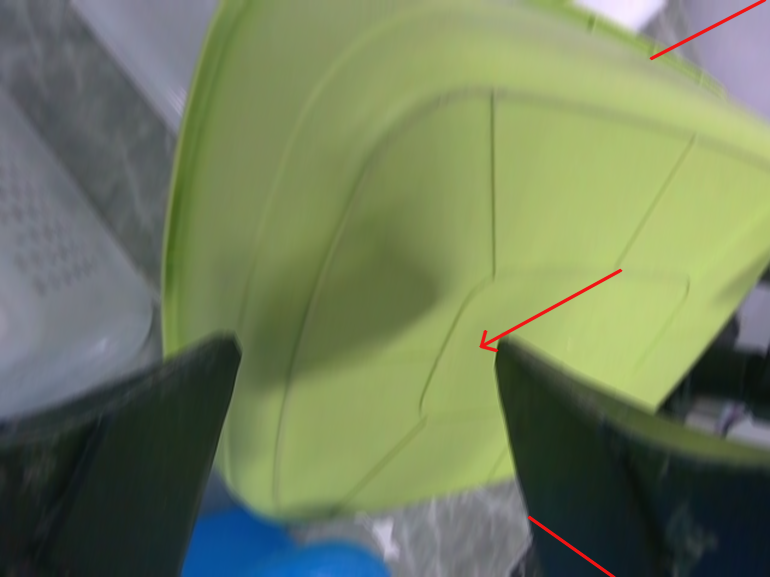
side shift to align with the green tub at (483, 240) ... Right 0.03 m
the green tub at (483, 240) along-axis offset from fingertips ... 0.04 m
